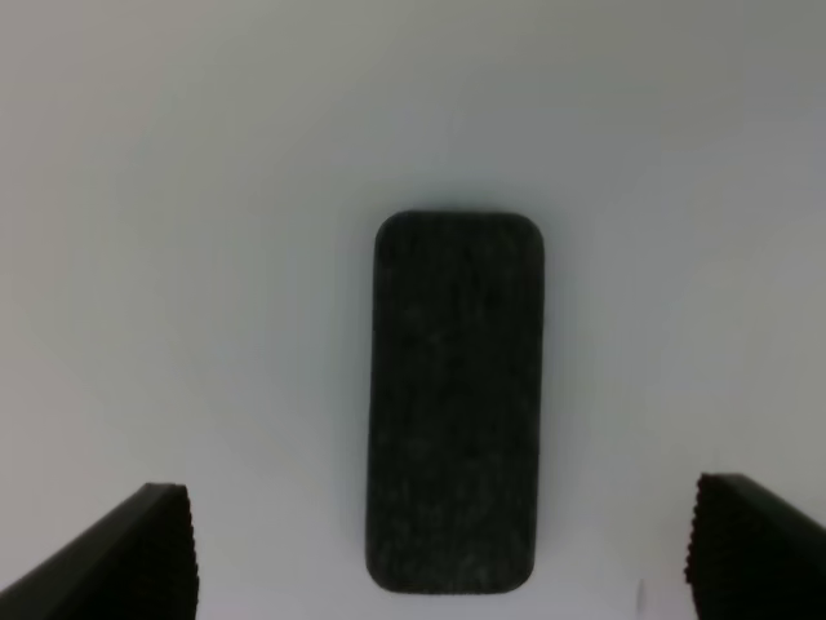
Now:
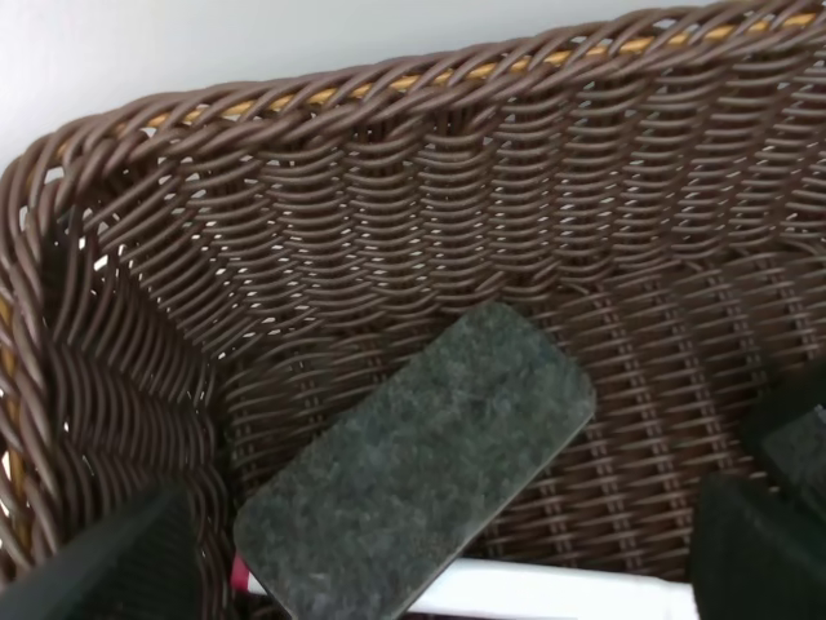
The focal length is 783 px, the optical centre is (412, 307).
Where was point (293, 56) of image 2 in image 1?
out of view
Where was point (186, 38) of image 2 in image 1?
out of view
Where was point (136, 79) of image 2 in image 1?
out of view
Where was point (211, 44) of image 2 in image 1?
out of view
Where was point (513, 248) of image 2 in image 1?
out of view
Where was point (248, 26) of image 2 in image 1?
out of view
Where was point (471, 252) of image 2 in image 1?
out of view
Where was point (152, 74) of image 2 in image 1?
out of view
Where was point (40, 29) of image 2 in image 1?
out of view
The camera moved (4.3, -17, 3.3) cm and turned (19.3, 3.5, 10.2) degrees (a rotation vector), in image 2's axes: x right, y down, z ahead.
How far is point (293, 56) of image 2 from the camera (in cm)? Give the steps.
Same point in image 1: out of view, so can't triangulate
Depth: about 33.9 cm
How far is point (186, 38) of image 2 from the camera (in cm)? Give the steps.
Same point in image 1: out of view, so can't triangulate
Depth: about 33.7 cm
